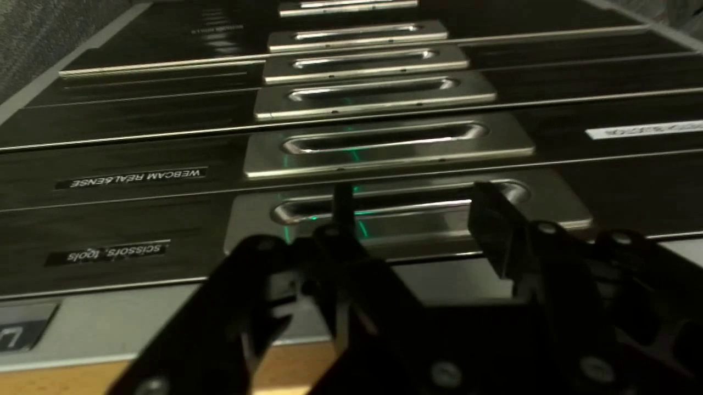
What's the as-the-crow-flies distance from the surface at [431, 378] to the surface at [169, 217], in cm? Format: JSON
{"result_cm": 17}

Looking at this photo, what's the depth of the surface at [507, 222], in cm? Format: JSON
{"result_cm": 13}

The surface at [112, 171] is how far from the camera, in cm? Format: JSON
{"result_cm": 24}

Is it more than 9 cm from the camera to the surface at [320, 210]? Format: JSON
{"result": true}

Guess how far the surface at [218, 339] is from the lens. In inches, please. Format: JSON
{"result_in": 3}

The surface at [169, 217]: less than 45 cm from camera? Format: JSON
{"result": true}

